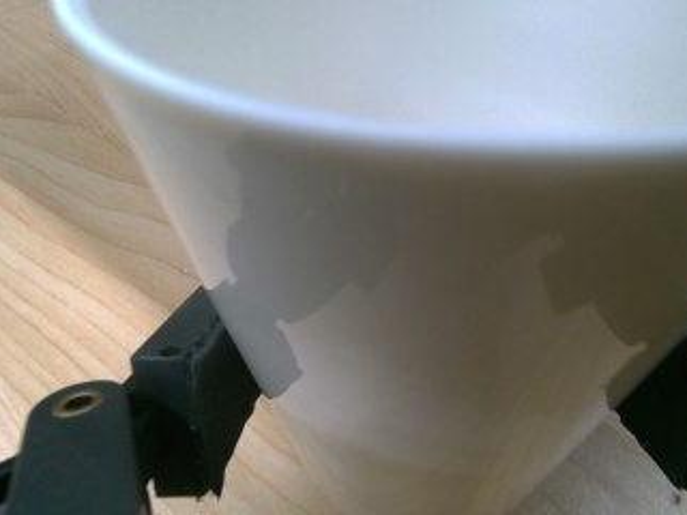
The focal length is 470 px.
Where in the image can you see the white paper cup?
(445, 267)

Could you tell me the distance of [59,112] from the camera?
0.26m

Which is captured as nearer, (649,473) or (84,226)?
(649,473)

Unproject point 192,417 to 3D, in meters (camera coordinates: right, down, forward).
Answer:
(-0.022, 0.023, 0.069)

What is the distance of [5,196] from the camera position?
21.2 centimetres

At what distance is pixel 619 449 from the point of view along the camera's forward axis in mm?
122

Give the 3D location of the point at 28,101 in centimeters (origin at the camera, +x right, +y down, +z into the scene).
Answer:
(-16.7, -8.3, 26.3)

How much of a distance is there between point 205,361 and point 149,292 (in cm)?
11.1

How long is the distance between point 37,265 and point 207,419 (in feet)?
0.48

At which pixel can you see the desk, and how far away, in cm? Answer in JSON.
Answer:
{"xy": [26, 215], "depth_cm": 20.2}

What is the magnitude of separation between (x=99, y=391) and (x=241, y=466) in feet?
0.24

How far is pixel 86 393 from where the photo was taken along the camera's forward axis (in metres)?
0.07

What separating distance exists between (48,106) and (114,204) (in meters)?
0.10

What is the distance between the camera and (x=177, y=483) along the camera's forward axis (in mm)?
72

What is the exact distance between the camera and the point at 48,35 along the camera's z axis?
0.32 m

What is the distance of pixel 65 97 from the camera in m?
0.27

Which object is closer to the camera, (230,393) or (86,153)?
(230,393)

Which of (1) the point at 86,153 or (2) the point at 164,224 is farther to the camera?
(1) the point at 86,153

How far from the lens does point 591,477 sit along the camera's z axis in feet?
0.39
